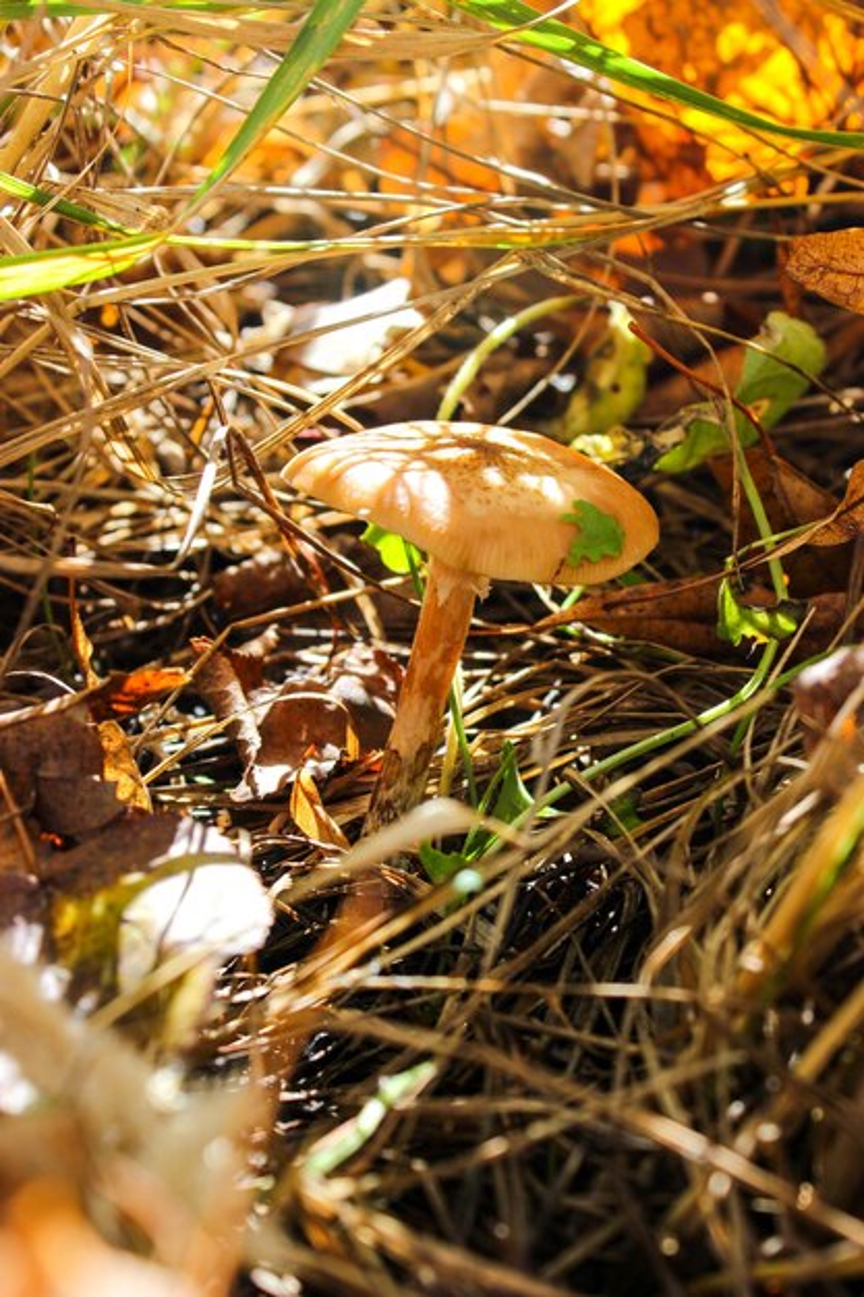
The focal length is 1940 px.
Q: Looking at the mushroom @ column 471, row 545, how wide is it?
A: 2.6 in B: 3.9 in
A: A: 2.6 in
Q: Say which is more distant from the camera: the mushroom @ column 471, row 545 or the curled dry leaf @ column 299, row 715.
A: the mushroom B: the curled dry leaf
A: B: the curled dry leaf
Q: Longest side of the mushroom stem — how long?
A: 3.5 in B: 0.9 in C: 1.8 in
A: C: 1.8 in
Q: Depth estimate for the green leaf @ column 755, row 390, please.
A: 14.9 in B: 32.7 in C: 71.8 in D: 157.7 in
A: A: 14.9 in
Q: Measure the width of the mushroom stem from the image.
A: 0.3 in.
